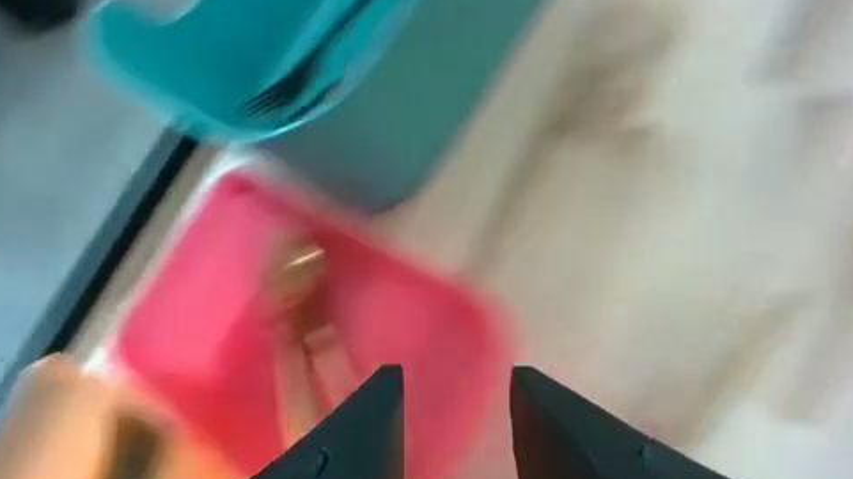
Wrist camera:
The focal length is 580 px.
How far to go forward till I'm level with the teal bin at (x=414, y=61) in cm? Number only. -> 18.3
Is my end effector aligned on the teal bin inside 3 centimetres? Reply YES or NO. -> NO
